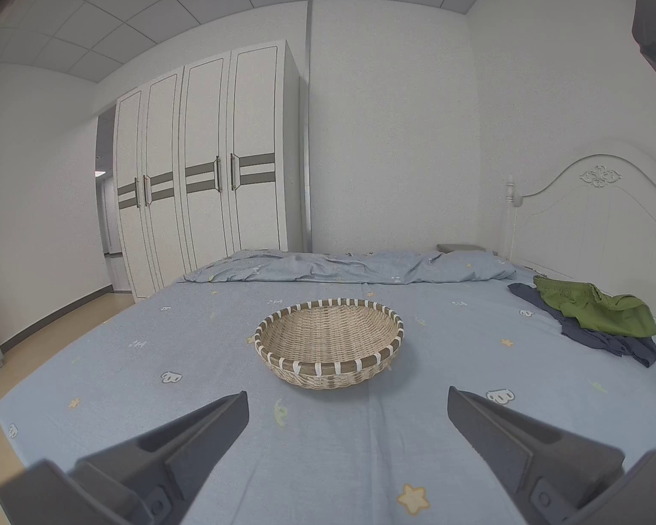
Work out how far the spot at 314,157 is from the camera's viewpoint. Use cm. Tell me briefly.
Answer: The z-distance from the camera to the spot at 314,157 is 179.8cm.
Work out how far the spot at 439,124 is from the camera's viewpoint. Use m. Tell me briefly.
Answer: The z-distance from the camera to the spot at 439,124 is 1.629m.
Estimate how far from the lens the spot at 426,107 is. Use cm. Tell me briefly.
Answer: Looking through the camera, the spot at 426,107 is about 160.4cm away.
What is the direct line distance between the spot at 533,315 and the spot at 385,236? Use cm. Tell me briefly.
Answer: The spot at 385,236 lies at a distance from the spot at 533,315 of about 144.5cm.
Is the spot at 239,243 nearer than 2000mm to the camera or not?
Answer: Yes.
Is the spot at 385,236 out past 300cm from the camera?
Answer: No.
